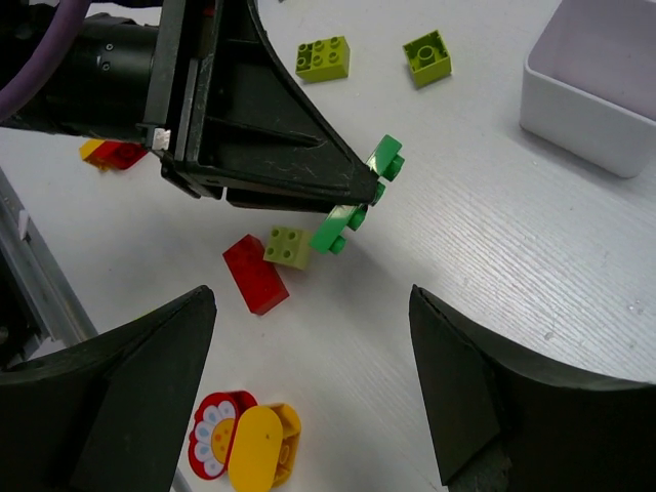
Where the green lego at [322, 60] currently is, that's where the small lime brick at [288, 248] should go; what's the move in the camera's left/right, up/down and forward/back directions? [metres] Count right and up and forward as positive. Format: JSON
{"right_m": 0.027, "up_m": 0.175, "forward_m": 0.039}
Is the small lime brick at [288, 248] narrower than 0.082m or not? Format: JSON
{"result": true}
